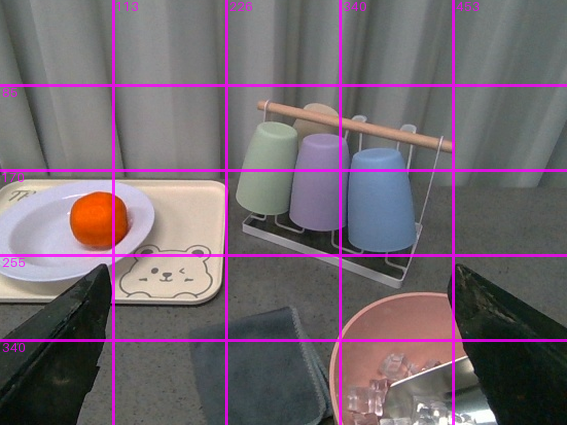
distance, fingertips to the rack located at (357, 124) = 0.443 meters
